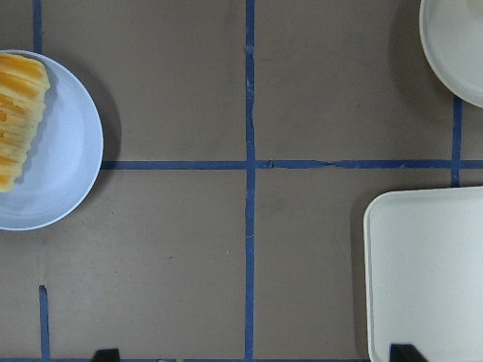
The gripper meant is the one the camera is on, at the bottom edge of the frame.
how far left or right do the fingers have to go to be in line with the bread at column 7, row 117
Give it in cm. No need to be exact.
24 to the left
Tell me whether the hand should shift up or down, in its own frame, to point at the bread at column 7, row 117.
up
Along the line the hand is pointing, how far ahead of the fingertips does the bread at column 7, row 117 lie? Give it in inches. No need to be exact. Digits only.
13
